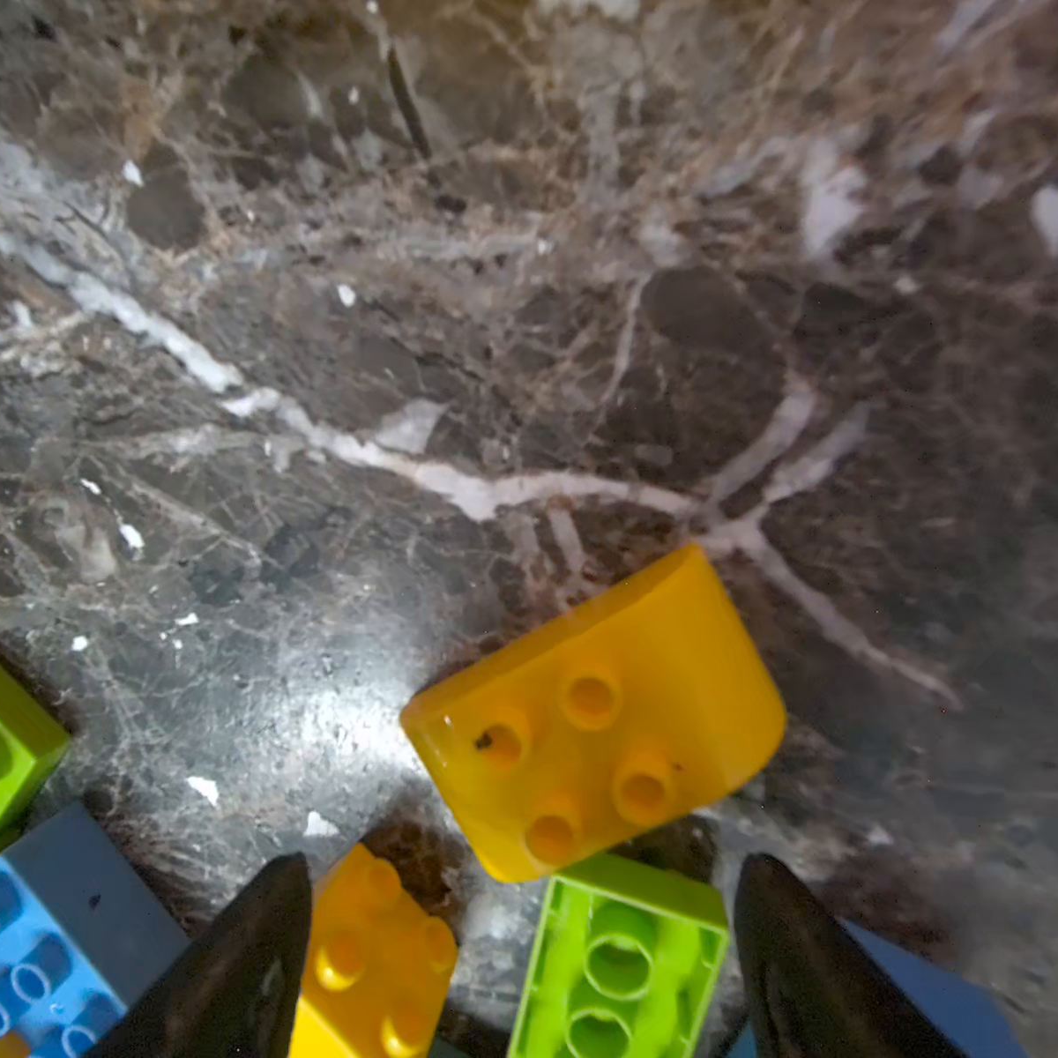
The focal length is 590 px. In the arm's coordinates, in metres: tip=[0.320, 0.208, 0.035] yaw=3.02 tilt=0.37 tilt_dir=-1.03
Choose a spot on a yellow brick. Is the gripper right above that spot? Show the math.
Yellow brick: at (380, 957)
Where the gripper would land: (520, 859)
Offset right in the image: about -0.025 m
Offset up in the image: about -0.022 m
Image right, in the arm's axes = (cos(yaw), sin(yaw)) = (cos(3.02), sin(3.02)) = (-0.993, 0.121)
Image up, in the arm's axes = (-sin(yaw), cos(yaw)) = (-0.121, -0.993)
Move = offset right * image right + offset up * image up = -0.025 * (-0.993, 0.121) + (-0.022) * (-0.121, -0.993) = (0.027, 0.019) m
Target = tip + move = (0.320, 0.208) + (0.027, 0.019) = (0.347, 0.227) m
Distance to move = sqrt(0.027^2 + 0.019^2) = 0.033 m
Lined up (within 0.02 m)? 0.033 >= 0.02, so no
